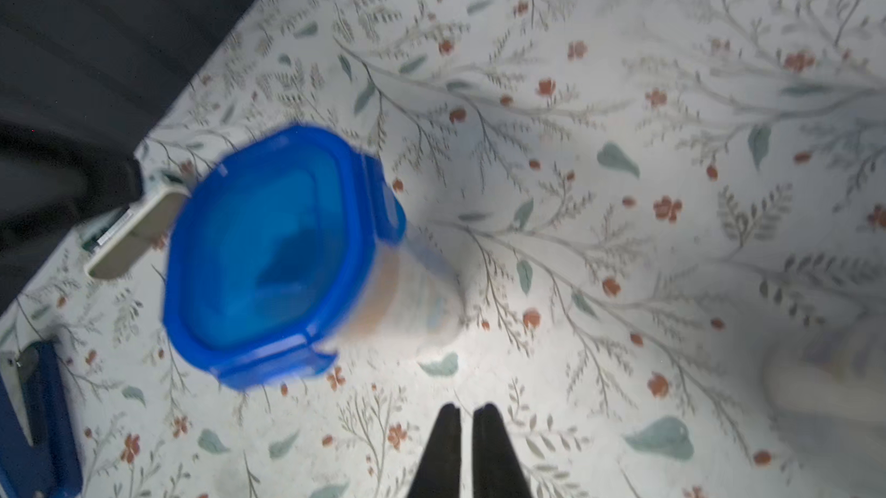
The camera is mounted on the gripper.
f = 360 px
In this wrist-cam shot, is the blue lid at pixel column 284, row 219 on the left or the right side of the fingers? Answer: The answer is left.
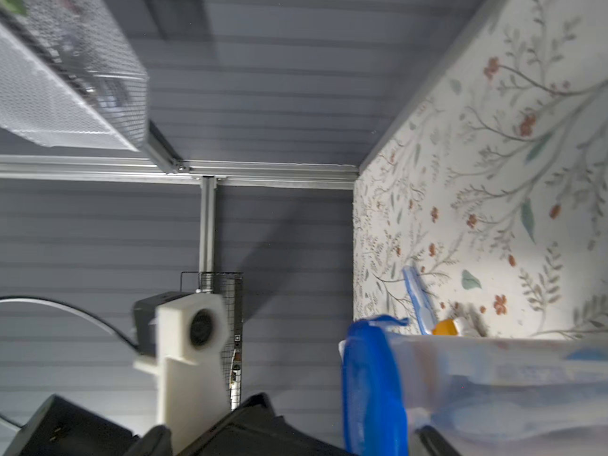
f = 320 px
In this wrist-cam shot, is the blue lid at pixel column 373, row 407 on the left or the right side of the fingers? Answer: The answer is right.
